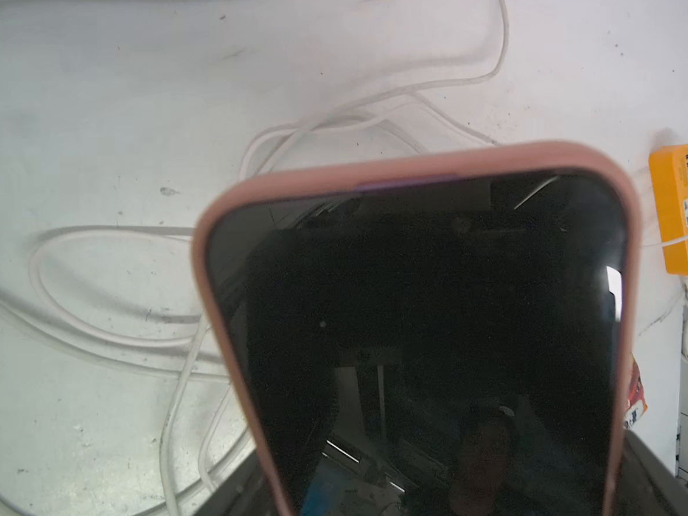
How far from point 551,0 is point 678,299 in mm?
404

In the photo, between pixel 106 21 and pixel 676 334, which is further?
pixel 676 334

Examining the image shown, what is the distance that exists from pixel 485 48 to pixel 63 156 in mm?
308

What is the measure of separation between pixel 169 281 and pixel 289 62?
153 millimetres

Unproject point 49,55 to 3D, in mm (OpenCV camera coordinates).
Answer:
(-151, -102, 238)

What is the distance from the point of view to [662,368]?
461 mm

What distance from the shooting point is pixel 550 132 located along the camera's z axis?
0.354 metres

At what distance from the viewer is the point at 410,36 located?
29.8cm

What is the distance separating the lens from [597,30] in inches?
14.31

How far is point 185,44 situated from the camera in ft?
0.836

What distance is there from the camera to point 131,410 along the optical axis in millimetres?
272

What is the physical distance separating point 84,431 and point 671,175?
57.4 cm

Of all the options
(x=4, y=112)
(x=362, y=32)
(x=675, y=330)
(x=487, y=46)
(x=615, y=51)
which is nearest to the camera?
(x=4, y=112)

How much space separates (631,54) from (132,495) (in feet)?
1.918

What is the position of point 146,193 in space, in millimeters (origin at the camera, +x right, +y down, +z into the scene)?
(-112, -37, 259)

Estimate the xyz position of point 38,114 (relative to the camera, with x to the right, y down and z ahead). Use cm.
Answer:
(-15.5, -7.2, 24.0)

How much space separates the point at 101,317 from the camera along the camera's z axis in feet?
0.855

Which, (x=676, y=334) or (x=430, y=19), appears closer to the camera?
(x=430, y=19)

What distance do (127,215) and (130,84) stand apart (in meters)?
0.070

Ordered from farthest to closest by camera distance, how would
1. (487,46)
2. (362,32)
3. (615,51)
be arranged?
1. (615,51)
2. (487,46)
3. (362,32)

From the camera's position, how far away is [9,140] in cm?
23.8

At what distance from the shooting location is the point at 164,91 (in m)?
0.255

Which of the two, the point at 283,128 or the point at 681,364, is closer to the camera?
the point at 283,128
